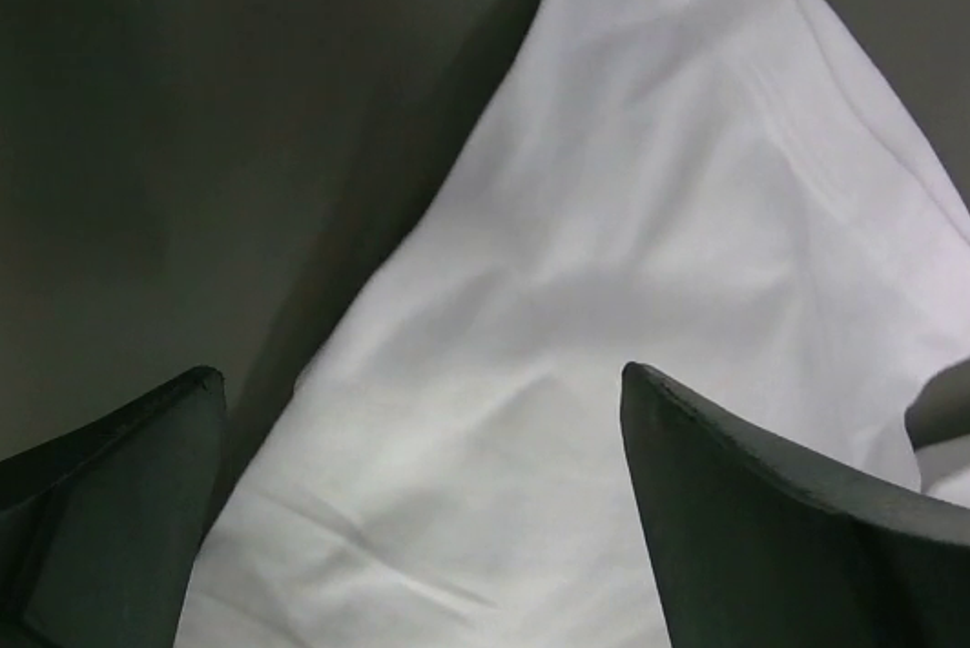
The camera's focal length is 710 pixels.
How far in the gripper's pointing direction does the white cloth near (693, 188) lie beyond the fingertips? around 57 millimetres
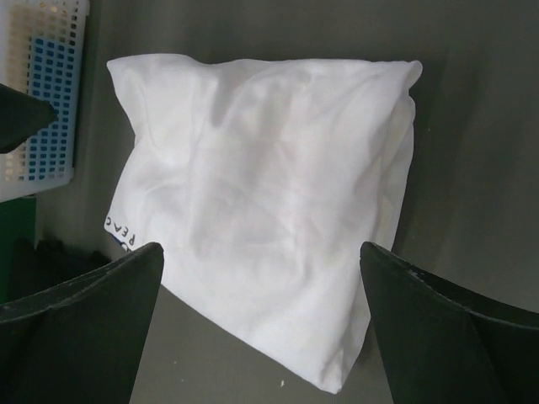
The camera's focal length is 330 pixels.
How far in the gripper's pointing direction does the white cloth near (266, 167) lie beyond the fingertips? around 82 millimetres
